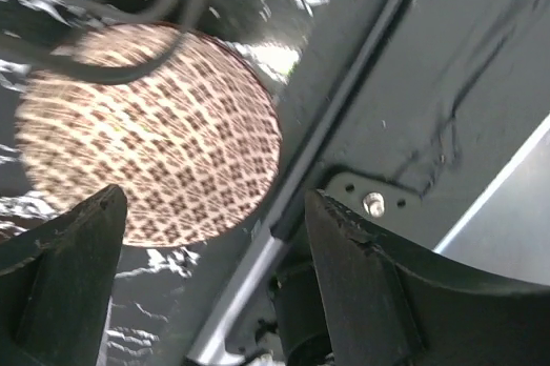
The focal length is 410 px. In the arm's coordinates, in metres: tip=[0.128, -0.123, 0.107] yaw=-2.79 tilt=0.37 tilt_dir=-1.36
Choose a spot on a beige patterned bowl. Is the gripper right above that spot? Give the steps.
Beige patterned bowl: at (153, 136)
Spot straight below the gripper: (210, 102)
Offset right in the picture ≈ -0.033 m
Offset up in the picture ≈ -0.023 m
Picture right, in the arm's axes = (cos(yaw), sin(yaw)) = (cos(-2.79), sin(-2.79)) = (-0.939, -0.344)
Picture up, in the arm's axes = (-sin(yaw), cos(yaw)) = (0.344, -0.939)
Move = offset right × picture right + offset up × picture up = -0.033 × (-0.939, -0.344) + (-0.023) × (0.344, -0.939) = (0.023, 0.033) m
Goal = tip + move = (0.128, -0.123) + (0.023, 0.033) = (0.151, -0.090) m
Distance to move = √(0.023² + 0.033²) = 0.040 m
Lined up (within 0.02 m)? 0.040 ≥ 0.02, so no
